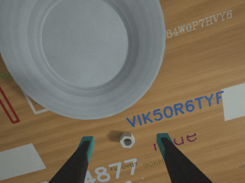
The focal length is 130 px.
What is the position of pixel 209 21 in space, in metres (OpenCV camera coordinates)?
(0.088, -0.071, 0.131)

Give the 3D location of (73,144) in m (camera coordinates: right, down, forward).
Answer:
(-0.063, 0.069, 0.168)

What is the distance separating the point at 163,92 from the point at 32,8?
0.154 m

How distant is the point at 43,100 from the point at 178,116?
0.154 metres

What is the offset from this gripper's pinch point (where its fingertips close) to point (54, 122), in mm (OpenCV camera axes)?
(-85, 5, 69)

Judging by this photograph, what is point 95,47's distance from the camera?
0.436 ft

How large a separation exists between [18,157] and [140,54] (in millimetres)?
206

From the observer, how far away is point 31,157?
0.173 m

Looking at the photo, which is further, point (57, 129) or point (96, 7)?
point (57, 129)

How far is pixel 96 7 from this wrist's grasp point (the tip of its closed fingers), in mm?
121

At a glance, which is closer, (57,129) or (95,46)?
(95,46)

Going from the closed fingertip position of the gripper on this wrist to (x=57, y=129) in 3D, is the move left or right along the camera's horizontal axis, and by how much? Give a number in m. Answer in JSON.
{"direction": "left", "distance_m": 0.083}

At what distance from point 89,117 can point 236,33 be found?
178 millimetres

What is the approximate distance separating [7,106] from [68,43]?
10.8 cm

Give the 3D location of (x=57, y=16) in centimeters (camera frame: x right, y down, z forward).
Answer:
(-6.3, -7.3, 12.5)

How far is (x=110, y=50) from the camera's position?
134mm

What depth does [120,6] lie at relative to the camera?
0.121 m

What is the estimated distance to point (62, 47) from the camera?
133mm

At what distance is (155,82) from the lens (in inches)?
5.79

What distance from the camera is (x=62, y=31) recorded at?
0.423 feet

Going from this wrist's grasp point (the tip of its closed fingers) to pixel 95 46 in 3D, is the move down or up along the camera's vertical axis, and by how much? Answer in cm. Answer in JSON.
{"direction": "up", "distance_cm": 8.0}

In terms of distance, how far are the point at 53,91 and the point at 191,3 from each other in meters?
0.166

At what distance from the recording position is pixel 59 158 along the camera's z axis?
17.4 centimetres

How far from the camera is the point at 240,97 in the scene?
0.152m
